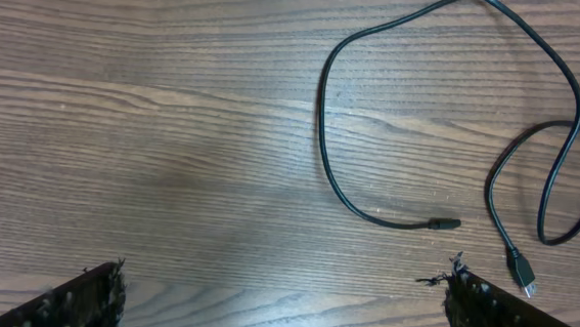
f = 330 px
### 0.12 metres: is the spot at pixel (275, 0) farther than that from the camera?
Yes.

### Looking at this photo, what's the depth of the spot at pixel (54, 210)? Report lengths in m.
0.268 metres.

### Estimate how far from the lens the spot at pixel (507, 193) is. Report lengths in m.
0.303 metres.

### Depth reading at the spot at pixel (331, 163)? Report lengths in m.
0.287 metres.

